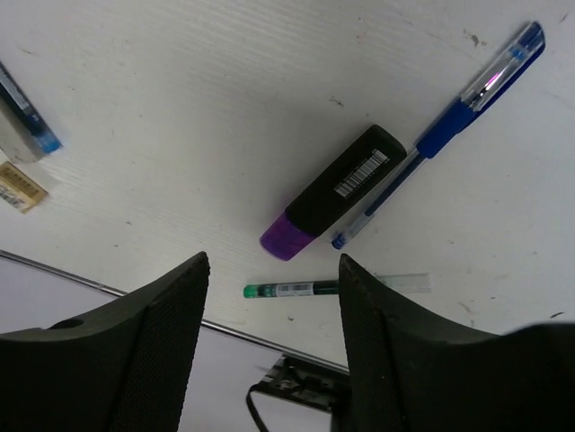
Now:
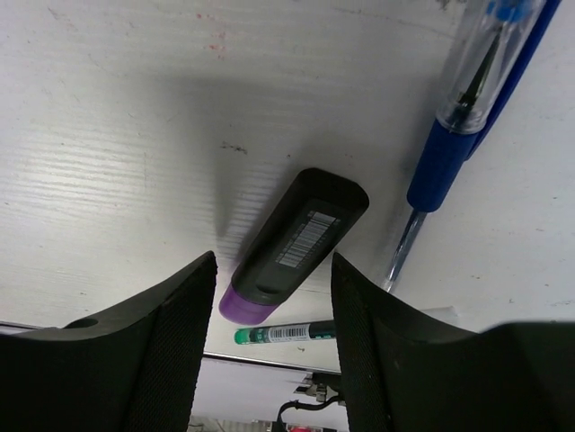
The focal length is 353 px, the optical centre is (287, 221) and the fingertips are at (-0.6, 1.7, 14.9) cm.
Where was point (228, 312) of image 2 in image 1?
[270, 243]
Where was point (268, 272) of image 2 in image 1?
[324, 198]
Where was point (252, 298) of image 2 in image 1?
[301, 224]
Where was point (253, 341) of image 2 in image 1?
[261, 295]
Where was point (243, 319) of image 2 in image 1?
[281, 250]
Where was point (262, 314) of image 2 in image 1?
[298, 247]
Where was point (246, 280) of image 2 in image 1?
[302, 206]
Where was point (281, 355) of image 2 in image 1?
[269, 326]
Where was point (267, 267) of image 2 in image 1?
[325, 194]
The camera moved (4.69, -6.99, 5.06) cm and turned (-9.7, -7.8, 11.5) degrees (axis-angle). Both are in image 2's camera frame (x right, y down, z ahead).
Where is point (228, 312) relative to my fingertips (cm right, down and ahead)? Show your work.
Match in image 1: (270, 243)
Lens distortion: small
With the camera's turn undone = (270, 243) rotated by (9.7, 7.8, -11.5) degrees = (317, 181)
Disparity in y = 181 − 312 = -131 px
Pixels from centre = 181 − 221 = -40 px
Depth = (focal length × move down − pixels from centre × move ahead) ÷ disparity = (353 × (-6.99) − (-40) × 5.06) ÷ (-131) = (-2467.47 − (-202.4)) ÷ (-131) = -2265.07 ÷ (-131) = 17.3 cm
Right of the camera = (x − centre x) × depth ÷ focal length = (228 − 287) × 17.3 ÷ 353 = -2.9 cm
Down from the camera = (y − centre y) × depth ÷ focal length = (312 − 221) × 17.3 ÷ 353 = 4.5 cm
From the fingertips = (right, down, depth) − fingertips = (-2.9, 4.5, 17.3) − (-0.6, 1.7, 14.9) = (-2.3, 2.8, 2.4) cm
If I closed now, would that point be between the fingertips? no
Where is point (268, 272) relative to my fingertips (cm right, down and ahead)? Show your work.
Match in image 1: (324, 198)
Lens distortion: small
With the camera's turn undone = (324, 198) rotated by (9.7, 7.8, -11.5) degrees = (363, 123)
Disparity in y = 123 − 272 = -149 px
Pixels from centre = 123 − 221 = -98 px
Depth = (focal length × move down − pixels from centre × move ahead) ÷ disparity = (353 × (-6.99) − (-98) × 5.06) ÷ (-149) = (-2467.47 − (-495.88)) ÷ (-149) = -1971.59 ÷ (-149) = 13.2 cm
Right of the camera = (x − centre x) × depth ÷ focal length = (268 − 287) × 13.2 ÷ 353 = -0.7 cm
Down from the camera = (y − centre y) × depth ÷ focal length = (272 − 221) × 13.2 ÷ 353 = 1.9 cm
From the fingertips = (right, down, depth) − fingertips = (-0.7, 1.9, 13.2) − (-0.6, 1.7, 14.9) = (-0.1, 0.2, -1.7) cm
If I closed now, would that point be between the fingertips? maybe
